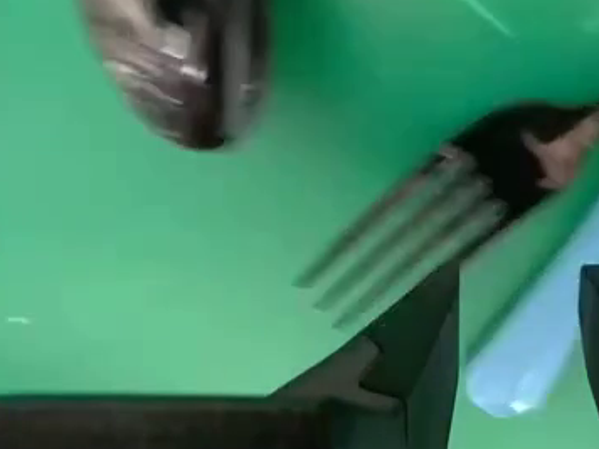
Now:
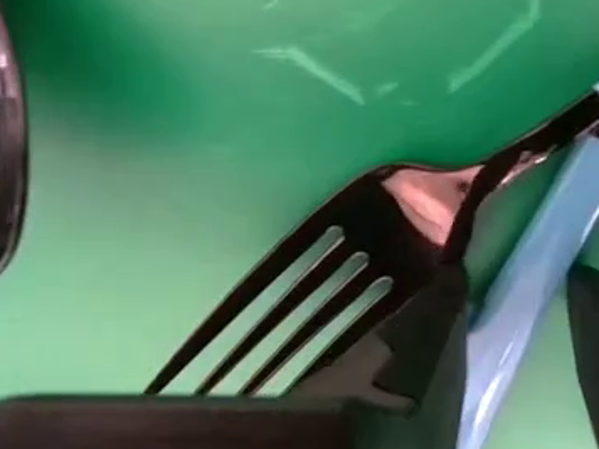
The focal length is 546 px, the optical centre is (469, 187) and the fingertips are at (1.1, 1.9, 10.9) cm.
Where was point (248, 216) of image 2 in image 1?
[403, 132]
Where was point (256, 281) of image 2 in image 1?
[396, 193]
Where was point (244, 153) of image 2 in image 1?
[412, 78]
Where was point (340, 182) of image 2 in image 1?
[481, 110]
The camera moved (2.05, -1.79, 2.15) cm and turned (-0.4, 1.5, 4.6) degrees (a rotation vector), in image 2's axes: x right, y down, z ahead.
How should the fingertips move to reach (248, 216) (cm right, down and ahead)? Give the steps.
Same point in image 1: (403, 132)
Lens distortion: small
With the camera's turn undone = (403, 132) rotated by (0.4, -1.5, -4.6) degrees = (384, 134)
Disparity in x = 384 - 248 = 136 px
Pixels from centre = 384 - 469 = -85 px
Depth = (focal length · move right - pixels from centre · move ahead) / disparity = (546 · 2.05 - (-85) · 2.15) / 136 = (1119.3 - (-182.75)) / 136 = 1302.05 / 136 = 9.6 cm
Right of the camera = (x - centre x) · depth / focal length = (248 - 469) · 9.6 / 546 = -3.9 cm
Down from the camera = (y - centre y) · depth / focal length = (216 - 187) · 9.6 / 546 = 0.5 cm
Offset = (right, down, depth) - fingertips = (-3.9, 0.5, 9.6) - (1.1, 1.9, 10.9) = (-5.0, -1.4, -1.3) cm
Between the fingers? maybe
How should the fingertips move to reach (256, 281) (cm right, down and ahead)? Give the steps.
Same point in image 1: (396, 193)
Lens distortion: small
With the camera's turn undone = (396, 193) rotated by (0.4, -1.5, -4.6) degrees = (382, 196)
Disparity in x = 382 - 256 = 126 px
Pixels from centre = 382 - 469 = -87 px
Depth = (focal length · move right - pixels from centre · move ahead) / disparity = (546 · 2.05 - (-87) · 2.15) / 126 = (1119.3 - (-187.05)) / 126 = 1306.35 / 126 = 10.4 cm
Right of the camera = (x - centre x) · depth / focal length = (256 - 469) · 10.4 / 546 = -4.1 cm
Down from the camera = (y - centre y) · depth / focal length = (281 - 187) · 10.4 / 546 = 1.8 cm
Offset = (right, down, depth) - fingertips = (-4.1, 1.8, 10.4) - (1.1, 1.9, 10.9) = (-5.2, -0.1, -0.5) cm
Between the fingers? no
